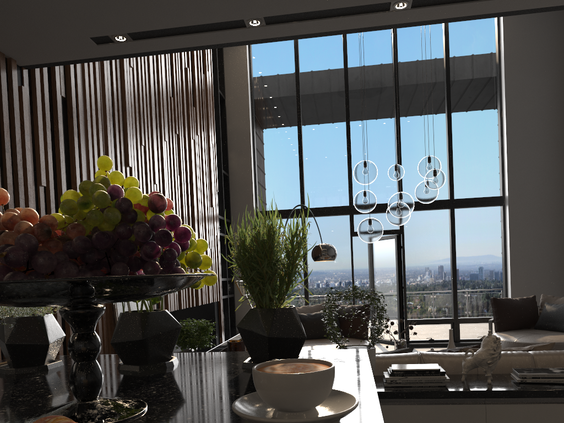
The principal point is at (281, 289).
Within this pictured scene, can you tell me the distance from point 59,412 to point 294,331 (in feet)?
1.47

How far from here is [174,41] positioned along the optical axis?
265 centimetres

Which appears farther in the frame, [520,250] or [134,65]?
[520,250]

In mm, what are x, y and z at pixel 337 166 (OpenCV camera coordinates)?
(998, -2211, 8602)

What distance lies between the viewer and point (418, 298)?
27.9ft

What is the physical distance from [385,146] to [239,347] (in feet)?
21.9

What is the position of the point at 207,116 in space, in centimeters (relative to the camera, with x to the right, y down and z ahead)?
(-104, -243, 675)

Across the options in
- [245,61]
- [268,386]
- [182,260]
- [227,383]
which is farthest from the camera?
[245,61]

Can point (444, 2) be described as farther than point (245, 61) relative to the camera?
No

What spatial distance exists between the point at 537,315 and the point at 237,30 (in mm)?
6209

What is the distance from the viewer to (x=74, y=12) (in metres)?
2.33

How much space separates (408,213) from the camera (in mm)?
4452

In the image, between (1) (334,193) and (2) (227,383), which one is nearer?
(2) (227,383)

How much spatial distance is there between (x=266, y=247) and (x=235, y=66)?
8.58 metres

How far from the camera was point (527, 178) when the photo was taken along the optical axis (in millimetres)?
7928

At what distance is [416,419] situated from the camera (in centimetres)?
253

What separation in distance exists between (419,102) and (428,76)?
1.51ft

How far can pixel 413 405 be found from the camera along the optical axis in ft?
8.29

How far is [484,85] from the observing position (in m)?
8.22

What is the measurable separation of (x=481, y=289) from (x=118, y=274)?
28.1 feet

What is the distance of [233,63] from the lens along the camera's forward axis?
28.0 ft

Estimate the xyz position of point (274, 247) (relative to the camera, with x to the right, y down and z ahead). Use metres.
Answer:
(-0.01, -0.08, 0.92)

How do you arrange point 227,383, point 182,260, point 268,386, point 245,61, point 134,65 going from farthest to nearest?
1. point 245,61
2. point 134,65
3. point 227,383
4. point 182,260
5. point 268,386
